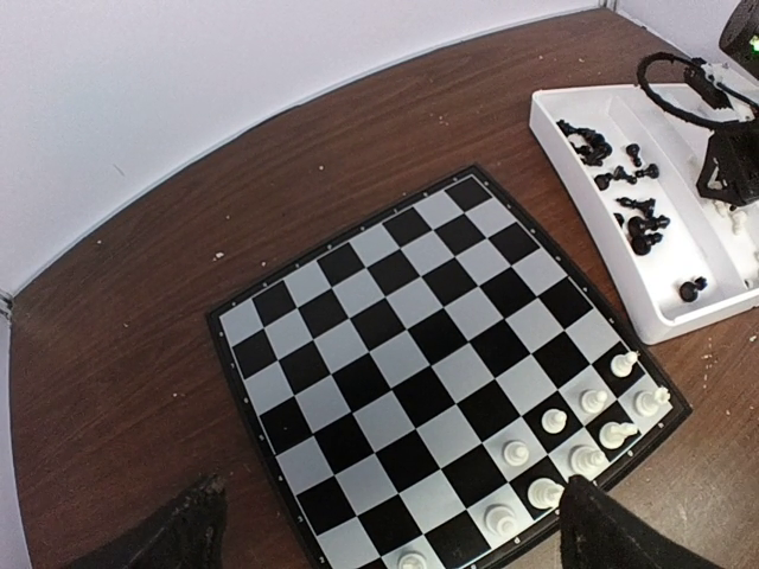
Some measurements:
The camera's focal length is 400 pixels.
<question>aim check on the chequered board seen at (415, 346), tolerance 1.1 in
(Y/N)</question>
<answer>N</answer>
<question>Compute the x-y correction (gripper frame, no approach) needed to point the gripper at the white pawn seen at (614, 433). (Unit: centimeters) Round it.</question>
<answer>14 cm right and 9 cm down</answer>
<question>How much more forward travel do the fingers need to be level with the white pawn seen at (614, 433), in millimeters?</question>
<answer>104 mm</answer>
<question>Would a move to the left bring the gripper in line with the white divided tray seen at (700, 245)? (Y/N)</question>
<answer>N</answer>
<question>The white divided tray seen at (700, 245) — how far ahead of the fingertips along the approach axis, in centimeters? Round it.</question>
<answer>22 cm</answer>
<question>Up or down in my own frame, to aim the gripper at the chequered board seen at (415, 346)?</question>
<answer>down</answer>
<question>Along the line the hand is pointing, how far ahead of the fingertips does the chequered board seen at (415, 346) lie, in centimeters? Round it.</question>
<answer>18 cm</answer>
